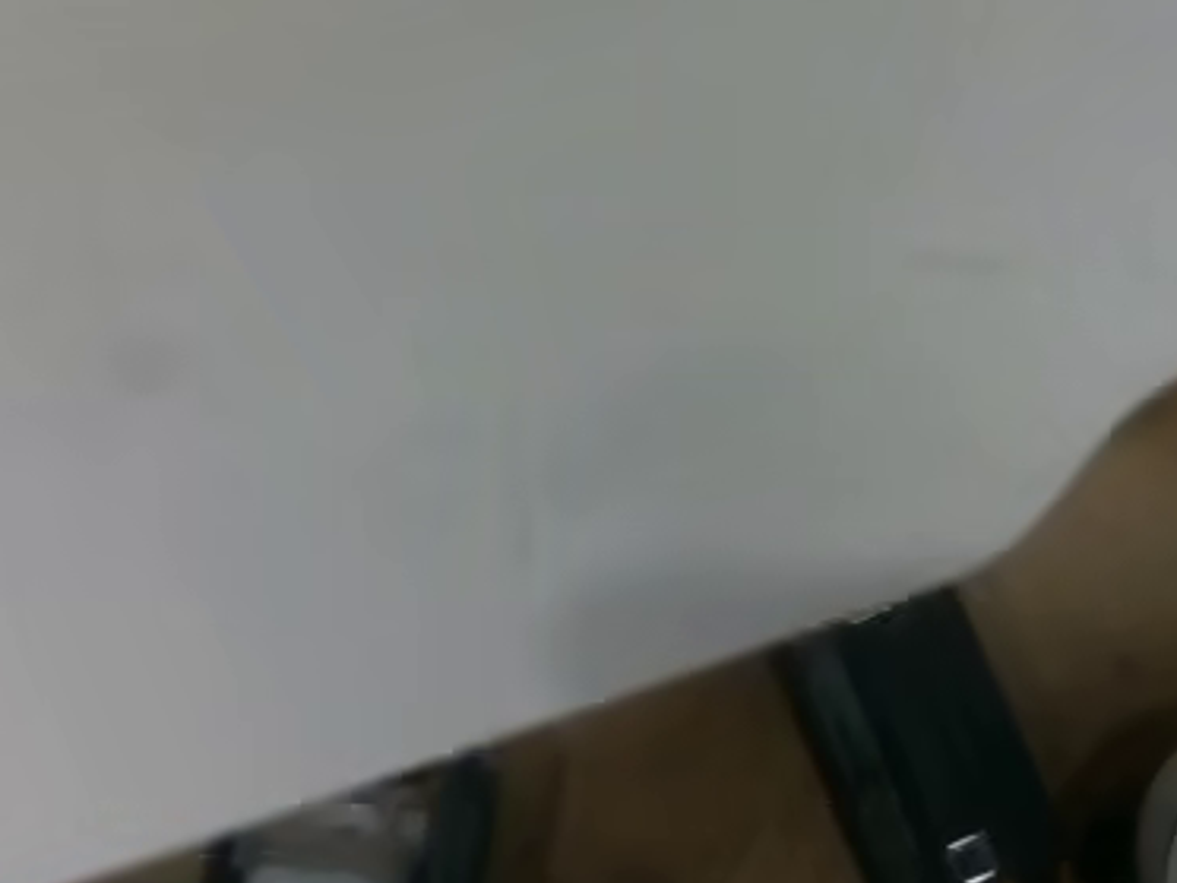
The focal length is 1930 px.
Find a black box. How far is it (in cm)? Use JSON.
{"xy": [900, 764], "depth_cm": 115.4}
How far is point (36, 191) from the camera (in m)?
0.41
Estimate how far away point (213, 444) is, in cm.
41.2
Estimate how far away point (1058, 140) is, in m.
0.41
